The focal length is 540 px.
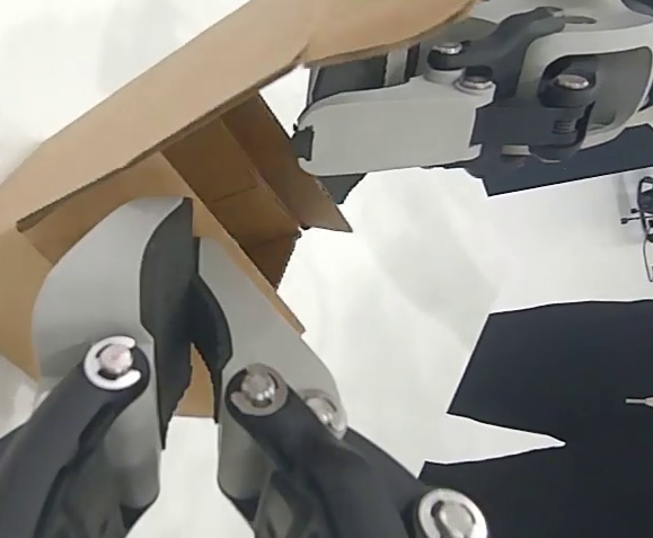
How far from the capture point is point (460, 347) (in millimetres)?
505

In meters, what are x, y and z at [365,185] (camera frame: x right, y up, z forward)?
(0.028, 0.061, 0.412)

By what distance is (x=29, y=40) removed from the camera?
20.3 cm

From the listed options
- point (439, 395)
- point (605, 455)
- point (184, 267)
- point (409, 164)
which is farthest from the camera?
point (605, 455)

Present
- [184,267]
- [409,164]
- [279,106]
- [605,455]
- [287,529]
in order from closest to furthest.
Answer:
1. [287,529]
2. [184,267]
3. [409,164]
4. [279,106]
5. [605,455]

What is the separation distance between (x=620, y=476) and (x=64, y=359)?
2.479 ft

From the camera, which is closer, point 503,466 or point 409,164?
point 409,164

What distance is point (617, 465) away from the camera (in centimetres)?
71.4

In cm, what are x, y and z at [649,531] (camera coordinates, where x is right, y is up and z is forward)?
(34.6, -28.5, 67.2)

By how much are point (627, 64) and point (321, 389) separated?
0.151 m

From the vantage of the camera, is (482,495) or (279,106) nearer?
(279,106)

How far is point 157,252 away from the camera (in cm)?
10.5

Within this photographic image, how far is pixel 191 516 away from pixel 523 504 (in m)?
0.634

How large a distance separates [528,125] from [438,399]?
0.330 meters

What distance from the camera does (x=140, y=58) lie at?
0.827ft

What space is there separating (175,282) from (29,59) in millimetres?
160

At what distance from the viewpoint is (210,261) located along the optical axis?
0.382ft

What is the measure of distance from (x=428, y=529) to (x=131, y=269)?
63 mm

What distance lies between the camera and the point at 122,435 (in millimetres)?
80

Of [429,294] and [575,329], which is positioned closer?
[429,294]

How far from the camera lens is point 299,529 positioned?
7.9 cm

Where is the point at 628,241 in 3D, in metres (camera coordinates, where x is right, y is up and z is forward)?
(2.489, 0.235, 5.175)

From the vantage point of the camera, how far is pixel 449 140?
0.160 meters
